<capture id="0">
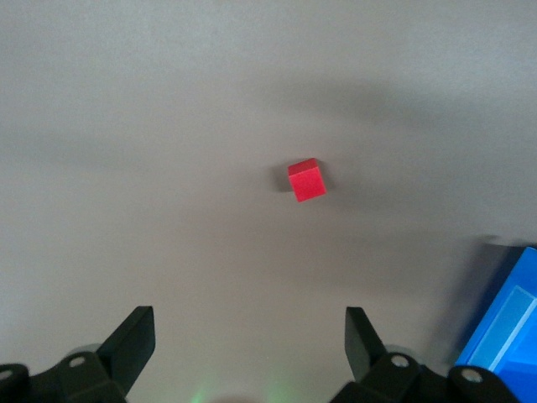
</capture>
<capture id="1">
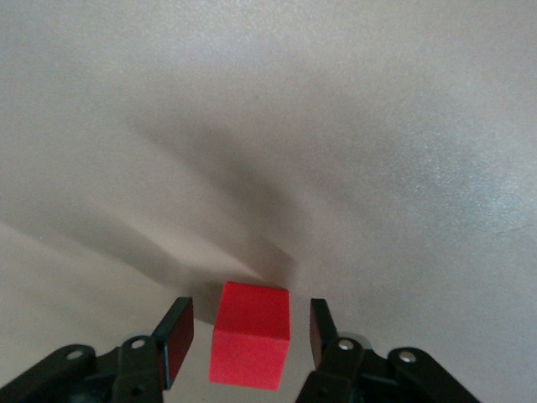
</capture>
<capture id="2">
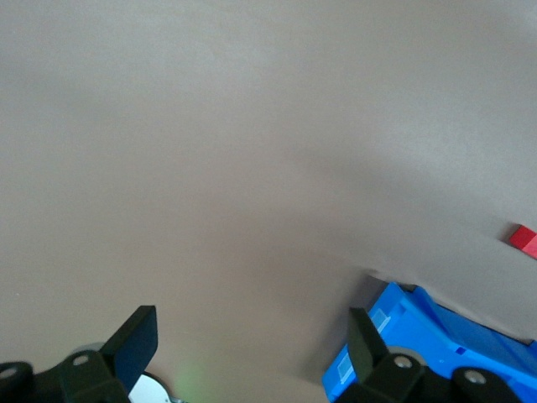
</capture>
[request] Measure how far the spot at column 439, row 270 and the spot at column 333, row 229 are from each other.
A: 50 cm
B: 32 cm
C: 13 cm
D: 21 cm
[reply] D
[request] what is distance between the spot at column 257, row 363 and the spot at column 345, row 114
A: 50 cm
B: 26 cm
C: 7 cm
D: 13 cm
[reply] A
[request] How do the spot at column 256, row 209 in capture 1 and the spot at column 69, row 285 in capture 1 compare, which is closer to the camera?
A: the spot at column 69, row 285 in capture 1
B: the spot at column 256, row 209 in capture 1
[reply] B
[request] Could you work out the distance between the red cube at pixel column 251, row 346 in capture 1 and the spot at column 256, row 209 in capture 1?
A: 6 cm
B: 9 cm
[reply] A
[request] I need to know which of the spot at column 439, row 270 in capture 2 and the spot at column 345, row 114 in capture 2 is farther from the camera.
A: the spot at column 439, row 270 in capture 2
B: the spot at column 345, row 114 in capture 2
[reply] A
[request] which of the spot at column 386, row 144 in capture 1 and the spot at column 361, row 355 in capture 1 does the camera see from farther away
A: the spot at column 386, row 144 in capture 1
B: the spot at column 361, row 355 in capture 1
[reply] A
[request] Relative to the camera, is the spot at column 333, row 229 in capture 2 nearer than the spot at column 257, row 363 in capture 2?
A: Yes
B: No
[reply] A
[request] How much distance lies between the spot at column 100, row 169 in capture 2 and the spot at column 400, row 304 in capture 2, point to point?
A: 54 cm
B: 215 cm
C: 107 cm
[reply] A
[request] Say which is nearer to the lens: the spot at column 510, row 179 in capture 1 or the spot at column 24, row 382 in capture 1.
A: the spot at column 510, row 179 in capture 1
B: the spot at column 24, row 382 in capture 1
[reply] B
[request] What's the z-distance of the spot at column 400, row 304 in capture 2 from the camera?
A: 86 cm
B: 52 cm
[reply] B
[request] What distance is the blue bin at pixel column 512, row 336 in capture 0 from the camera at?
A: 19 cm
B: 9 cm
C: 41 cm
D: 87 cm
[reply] C
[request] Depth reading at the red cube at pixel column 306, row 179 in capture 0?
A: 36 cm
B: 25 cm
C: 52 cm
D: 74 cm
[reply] A
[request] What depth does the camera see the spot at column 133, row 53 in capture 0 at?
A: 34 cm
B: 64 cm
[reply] A
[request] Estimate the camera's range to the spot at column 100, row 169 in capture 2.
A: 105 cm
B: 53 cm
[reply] B
